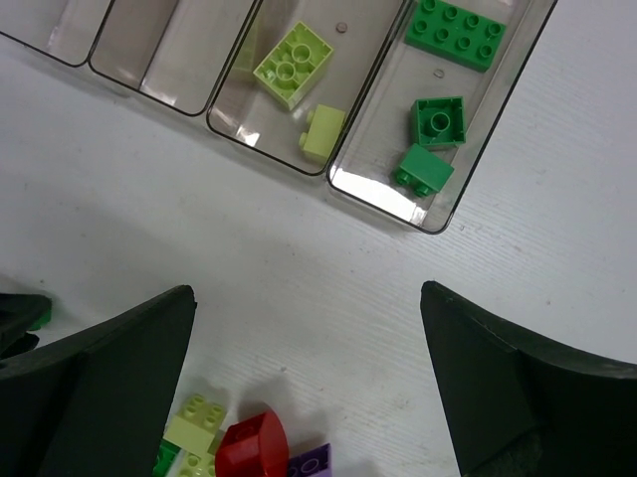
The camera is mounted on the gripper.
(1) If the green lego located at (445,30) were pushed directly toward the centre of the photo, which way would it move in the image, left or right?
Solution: left
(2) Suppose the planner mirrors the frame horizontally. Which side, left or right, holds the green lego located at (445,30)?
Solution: left
